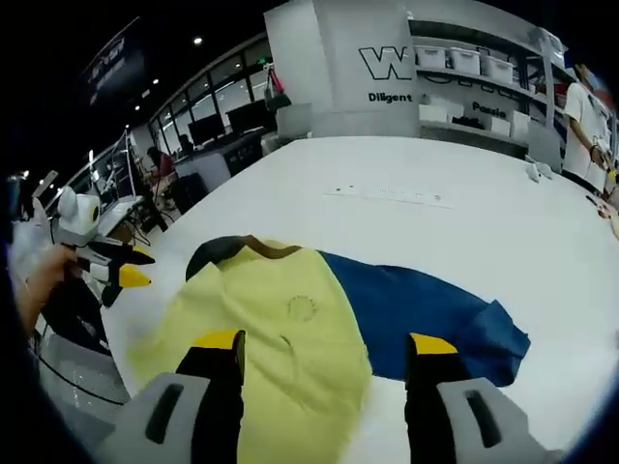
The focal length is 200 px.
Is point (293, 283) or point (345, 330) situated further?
point (293, 283)

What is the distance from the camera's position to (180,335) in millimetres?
189

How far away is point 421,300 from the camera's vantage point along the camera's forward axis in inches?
6.96

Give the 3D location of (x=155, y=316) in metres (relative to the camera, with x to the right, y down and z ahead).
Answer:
(-0.239, 0.109, 0.207)

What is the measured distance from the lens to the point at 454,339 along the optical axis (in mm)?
146

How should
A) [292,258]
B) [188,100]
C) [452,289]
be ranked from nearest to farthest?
1. [452,289]
2. [292,258]
3. [188,100]

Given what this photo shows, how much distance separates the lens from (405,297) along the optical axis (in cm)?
18.2

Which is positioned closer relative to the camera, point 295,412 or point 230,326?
point 295,412

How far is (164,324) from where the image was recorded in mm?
200

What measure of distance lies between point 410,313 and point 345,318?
2.46 inches

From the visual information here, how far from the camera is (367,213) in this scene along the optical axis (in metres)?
0.263

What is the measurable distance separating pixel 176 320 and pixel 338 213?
264 millimetres

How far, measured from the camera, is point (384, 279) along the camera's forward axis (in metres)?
0.197

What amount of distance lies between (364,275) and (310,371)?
0.108 m

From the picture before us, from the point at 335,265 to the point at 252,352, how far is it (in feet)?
0.411

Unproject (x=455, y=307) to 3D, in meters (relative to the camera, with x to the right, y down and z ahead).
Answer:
(0.133, 0.066, 0.162)

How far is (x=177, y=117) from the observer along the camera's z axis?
1874 mm
